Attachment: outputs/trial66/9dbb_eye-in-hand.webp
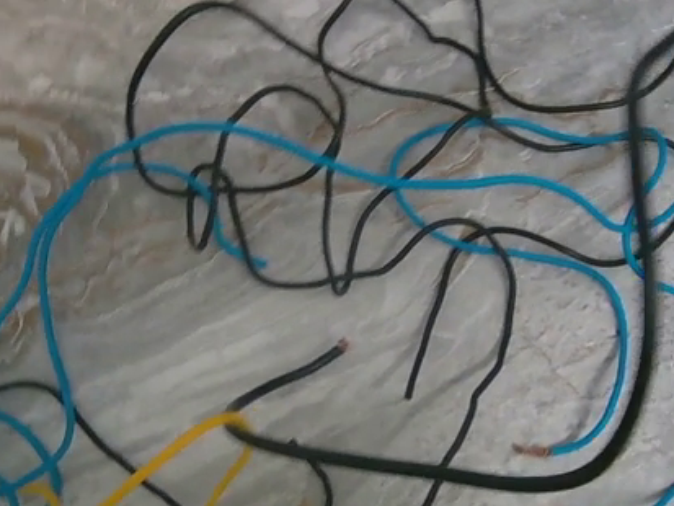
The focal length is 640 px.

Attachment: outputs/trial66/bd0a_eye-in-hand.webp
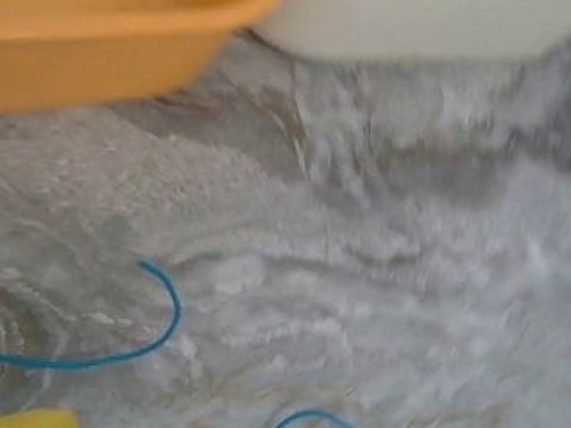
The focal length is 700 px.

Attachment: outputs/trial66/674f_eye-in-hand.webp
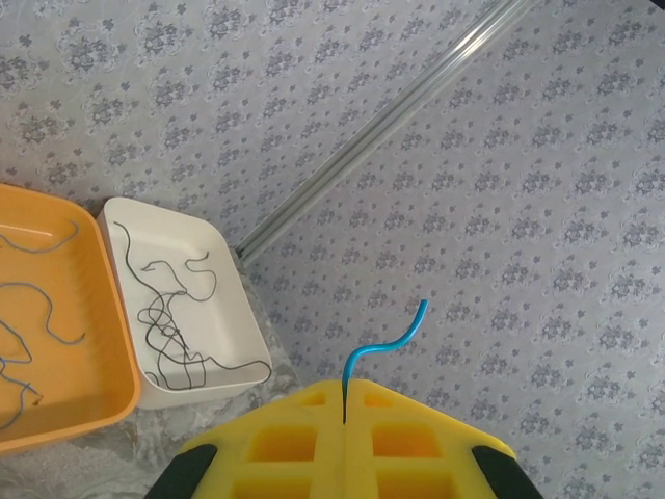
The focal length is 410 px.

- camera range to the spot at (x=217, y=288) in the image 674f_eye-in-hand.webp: 82.9 centimetres.
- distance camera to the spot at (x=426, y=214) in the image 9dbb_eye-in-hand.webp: 17.5 centimetres.
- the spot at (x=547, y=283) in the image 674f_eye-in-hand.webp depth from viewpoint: 72.3 centimetres.
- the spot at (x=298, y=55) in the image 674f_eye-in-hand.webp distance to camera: 64.8 centimetres.
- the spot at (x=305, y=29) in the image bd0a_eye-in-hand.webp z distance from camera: 32.1 centimetres.
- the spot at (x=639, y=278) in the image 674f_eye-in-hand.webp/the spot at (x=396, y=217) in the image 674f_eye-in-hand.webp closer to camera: The spot at (x=639, y=278) in the image 674f_eye-in-hand.webp.
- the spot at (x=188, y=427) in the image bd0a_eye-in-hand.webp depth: 24.5 centimetres.
